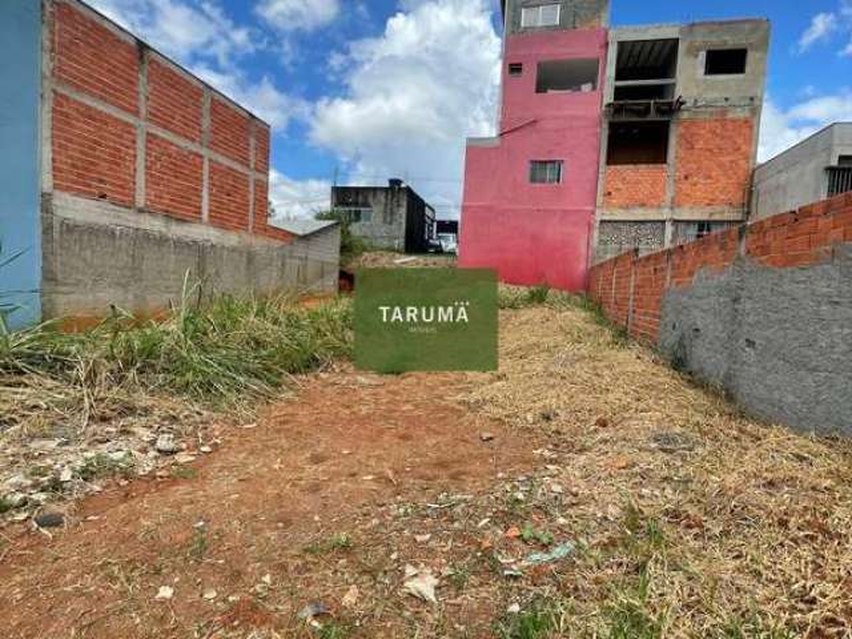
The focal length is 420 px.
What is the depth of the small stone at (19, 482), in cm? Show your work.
Edges: (3, 483), (32, 483)
Physical span: about 13.6 cm
Span in pixels = 32 - 3 = 29 px
Distance = focal length * physical span / span in pixels = 420 * 13.6 / 29 = 197.0 cm
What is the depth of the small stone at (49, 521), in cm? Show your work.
Edges: (34, 521), (64, 516)
Physical span: about 12.7 cm
Span in pixels = sqrt((64 - 34)^2 + (521 - 516)^2) = 30 px
Distance = focal length * physical span / span in pixels = 420 * 12.7 / 30 = 177.8 cm
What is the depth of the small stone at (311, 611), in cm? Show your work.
Edges: (297, 615), (327, 607)
Physical span: about 8.9 cm
Span in pixels = sqrt((327 - 297)^2 + (615 - 607)^2) = 31 px
Distance = focal length * physical span / span in pixels = 420 * 8.9 / 31 = 120.6 cm
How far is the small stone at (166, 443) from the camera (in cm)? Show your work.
Edges: (153, 447), (181, 447)
Physical span: about 16.3 cm
Span in pixels = 181 - 153 = 28 px
Distance = focal length * physical span / span in pixels = 420 * 16.3 / 28 = 244.5 cm
